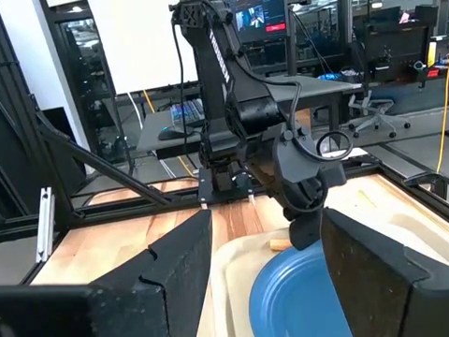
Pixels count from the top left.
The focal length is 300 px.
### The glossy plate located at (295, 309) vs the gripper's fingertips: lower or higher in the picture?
lower

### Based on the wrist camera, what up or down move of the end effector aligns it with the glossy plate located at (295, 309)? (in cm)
25.2 centimeters down

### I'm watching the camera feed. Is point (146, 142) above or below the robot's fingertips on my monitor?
above

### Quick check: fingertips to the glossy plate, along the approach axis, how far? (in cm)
~20.5 centimeters

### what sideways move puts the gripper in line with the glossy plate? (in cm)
5.9 centimeters to the right

